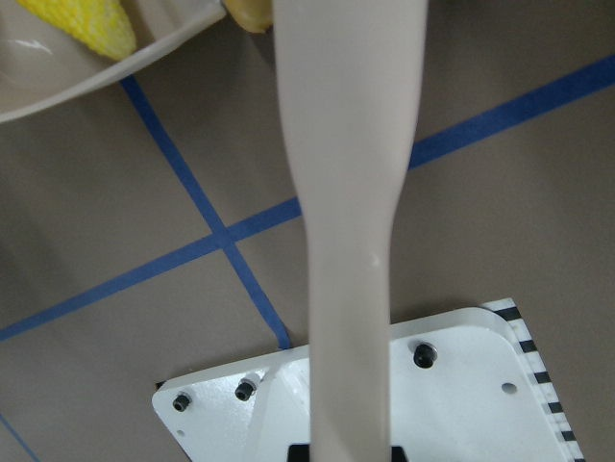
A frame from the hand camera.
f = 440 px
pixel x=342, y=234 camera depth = 4.8in
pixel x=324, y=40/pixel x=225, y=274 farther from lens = pixel x=225, y=274
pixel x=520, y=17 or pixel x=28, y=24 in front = pixel x=520, y=17
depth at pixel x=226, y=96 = 8.5in
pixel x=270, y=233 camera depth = 9.5in
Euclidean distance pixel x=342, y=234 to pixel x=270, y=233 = 4.8in
